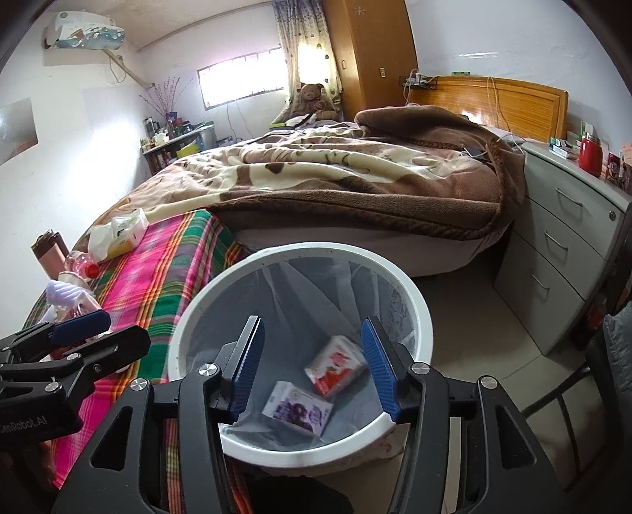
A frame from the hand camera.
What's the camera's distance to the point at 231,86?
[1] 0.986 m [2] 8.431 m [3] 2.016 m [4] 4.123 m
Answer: 3
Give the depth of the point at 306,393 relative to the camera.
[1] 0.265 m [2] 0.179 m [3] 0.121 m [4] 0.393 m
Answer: 1
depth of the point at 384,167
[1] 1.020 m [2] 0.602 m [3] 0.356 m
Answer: 2
